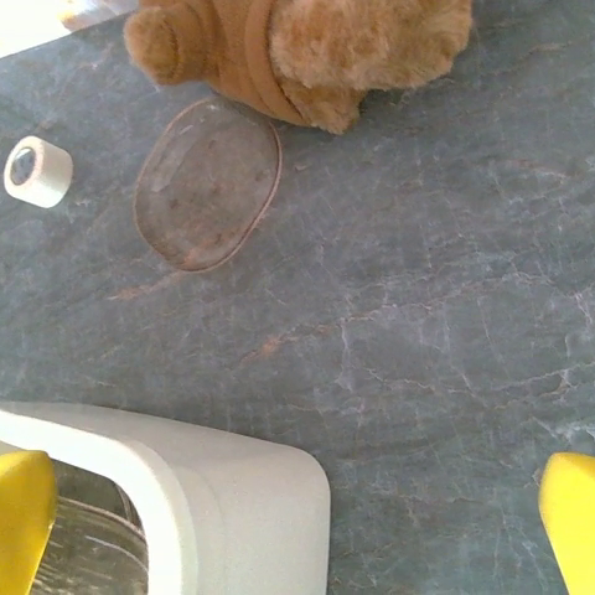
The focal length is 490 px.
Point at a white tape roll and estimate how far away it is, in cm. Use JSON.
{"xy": [37, 172], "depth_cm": 49.0}
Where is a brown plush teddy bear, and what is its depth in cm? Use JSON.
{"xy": [301, 61], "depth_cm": 28.8}
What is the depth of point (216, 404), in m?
0.379
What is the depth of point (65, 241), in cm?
50.7
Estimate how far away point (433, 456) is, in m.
0.295
